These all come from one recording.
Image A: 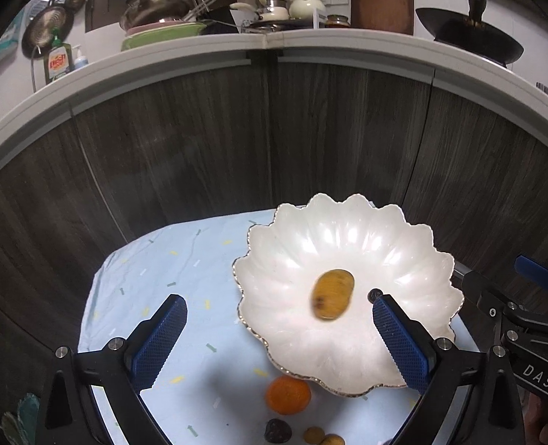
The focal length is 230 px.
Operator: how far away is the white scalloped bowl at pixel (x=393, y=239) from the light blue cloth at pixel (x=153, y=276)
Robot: The distance is about 380 mm.
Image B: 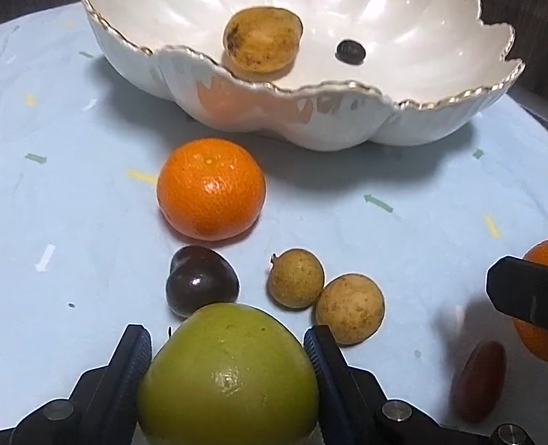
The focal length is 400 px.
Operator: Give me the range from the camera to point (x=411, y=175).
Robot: I'd say 214 mm.
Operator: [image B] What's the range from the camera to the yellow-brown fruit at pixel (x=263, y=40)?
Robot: That's 218 mm.
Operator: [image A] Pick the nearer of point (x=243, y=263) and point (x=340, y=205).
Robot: Point (x=243, y=263) is the nearer one.
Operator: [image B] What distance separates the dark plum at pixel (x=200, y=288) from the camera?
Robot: That's 138 mm.
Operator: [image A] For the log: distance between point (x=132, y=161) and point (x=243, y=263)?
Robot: 305 mm or so.
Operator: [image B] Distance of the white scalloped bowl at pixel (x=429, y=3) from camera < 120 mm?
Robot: no
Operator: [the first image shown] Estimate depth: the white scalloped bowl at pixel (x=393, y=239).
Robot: Roughly 314 mm.
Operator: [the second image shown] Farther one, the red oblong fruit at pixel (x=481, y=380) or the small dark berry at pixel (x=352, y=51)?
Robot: Farther: the small dark berry
